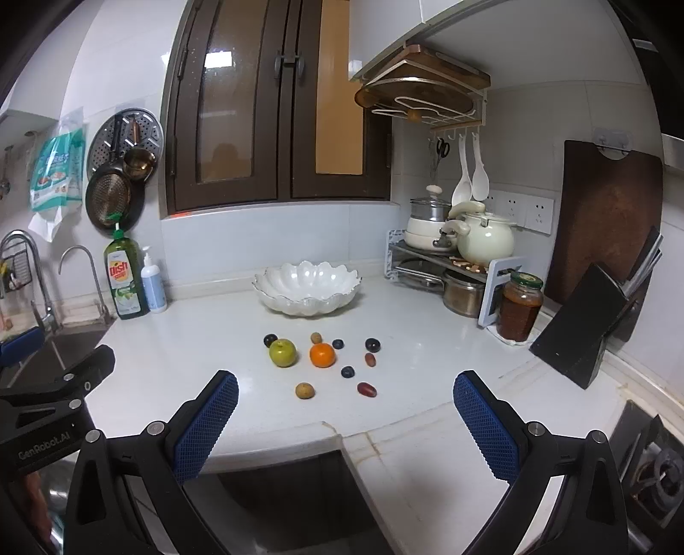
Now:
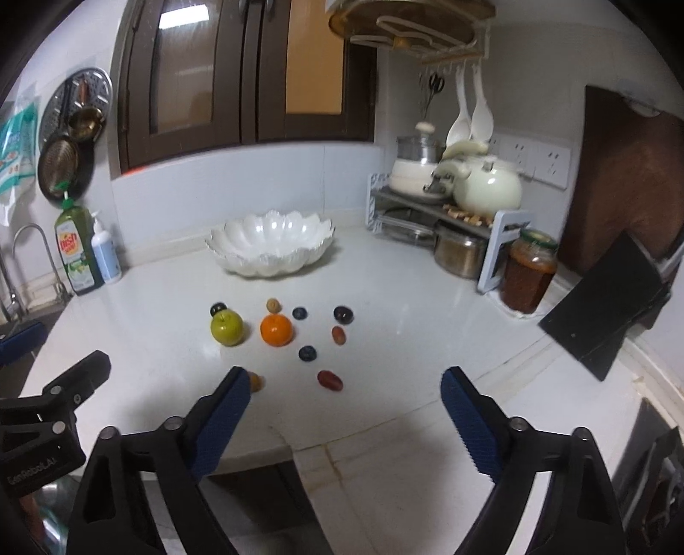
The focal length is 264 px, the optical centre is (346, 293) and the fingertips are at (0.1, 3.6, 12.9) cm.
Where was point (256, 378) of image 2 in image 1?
[311, 389]
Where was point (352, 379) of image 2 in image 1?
[383, 389]
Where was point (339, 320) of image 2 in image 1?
[370, 349]
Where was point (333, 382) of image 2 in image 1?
[369, 391]
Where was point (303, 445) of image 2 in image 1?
[350, 433]
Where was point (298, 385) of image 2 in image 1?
[342, 394]
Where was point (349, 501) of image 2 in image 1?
[387, 469]
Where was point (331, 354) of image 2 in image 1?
[365, 373]
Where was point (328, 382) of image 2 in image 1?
[365, 391]
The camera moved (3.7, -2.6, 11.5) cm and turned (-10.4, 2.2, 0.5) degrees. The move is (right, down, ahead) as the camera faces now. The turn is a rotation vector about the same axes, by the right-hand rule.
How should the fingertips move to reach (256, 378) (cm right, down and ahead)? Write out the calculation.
In image 1: (311, 389)
Lens distortion: too large to triangulate
Depth ≈ 28.3 cm
Right of the camera ≈ -10.4 cm
Down from the camera ≈ 10.0 cm
Offset = (right, down, depth) - fingertips = (-10.4, 10.0, 28.3) - (0.1, 3.6, 12.9) = (-10.5, 6.4, 15.4) cm
Between the fingers? no
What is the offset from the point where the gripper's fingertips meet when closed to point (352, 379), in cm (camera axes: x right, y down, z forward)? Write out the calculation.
In image 1: (383, 389)
Lens distortion: too large to triangulate
Depth ≈ 30.9 cm
Right of the camera ≈ 0.7 cm
Down from the camera ≈ 10.5 cm
Offset = (right, down, depth) - fingertips = (0.7, 10.5, 30.9) - (0.1, 3.6, 12.9) = (0.6, 6.9, 18.0) cm
Between the fingers? no
